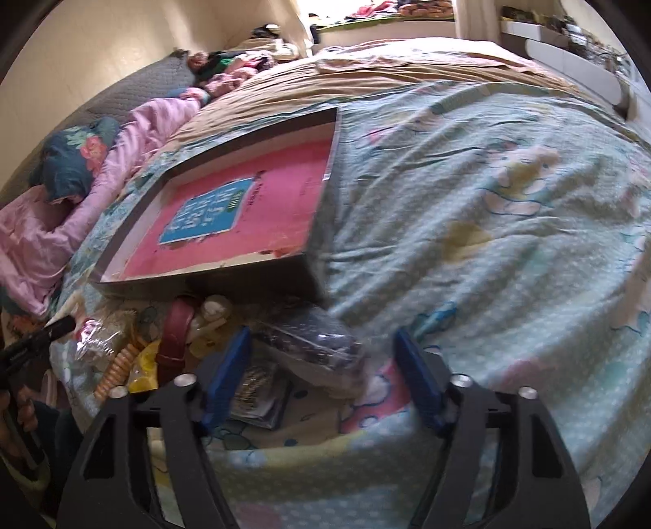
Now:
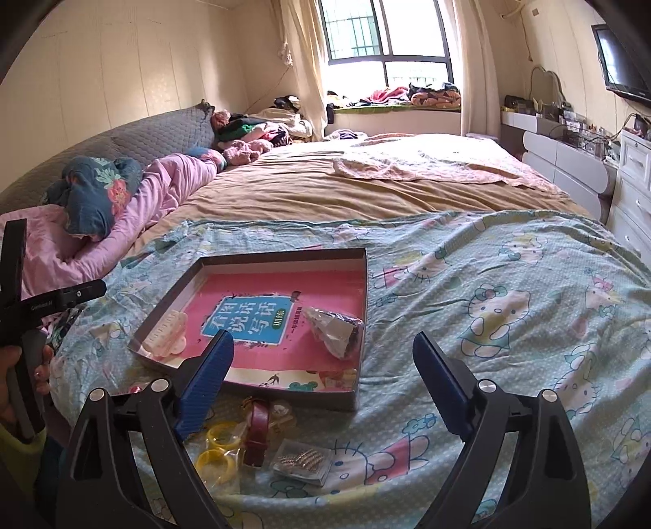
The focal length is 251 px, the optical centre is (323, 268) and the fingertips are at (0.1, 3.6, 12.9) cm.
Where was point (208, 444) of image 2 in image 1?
[138, 370]
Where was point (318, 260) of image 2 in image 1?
[285, 133]
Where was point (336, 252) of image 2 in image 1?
[304, 119]
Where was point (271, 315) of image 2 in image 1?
[227, 200]
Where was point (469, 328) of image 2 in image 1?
[490, 177]
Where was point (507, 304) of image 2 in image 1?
[535, 155]
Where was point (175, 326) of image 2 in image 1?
[137, 246]
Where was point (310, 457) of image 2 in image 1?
[248, 380]
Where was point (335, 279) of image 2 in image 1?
[307, 150]
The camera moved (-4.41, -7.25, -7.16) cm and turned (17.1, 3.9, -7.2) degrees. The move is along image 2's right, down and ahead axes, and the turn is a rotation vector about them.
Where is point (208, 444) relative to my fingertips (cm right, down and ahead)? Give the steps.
In image 1: (138, 370)
Lens distortion: too large to triangulate
Estimated depth ≈ 16.9 cm
Right of the camera ≈ -10.6 cm
Down from the camera ≈ 16.2 cm
From the fingertips = (right, down, depth) - fingertips = (-10.6, 16.2, 16.9) - (0.1, 3.6, 12.9) = (-10.7, 12.6, 4.0) cm
Would the fingertips close on that exact spot? no
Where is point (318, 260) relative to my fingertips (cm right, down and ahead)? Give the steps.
In image 1: (285, 133)
Lens distortion: too large to triangulate
Estimated depth ≈ 38.4 cm
Right of the camera = (x - centre x) × depth / focal length = (318 - 323) × 38.4 / 251 = -0.8 cm
Down from the camera = (y - centre y) × depth / focal length = (260 - 268) × 38.4 / 251 = -1.2 cm
From the fingertips = (right, down, depth) - fingertips = (-0.8, -1.2, 38.4) - (0.1, 3.6, 12.9) = (-0.9, -4.8, 25.5) cm
Would the fingertips close on that exact spot? no
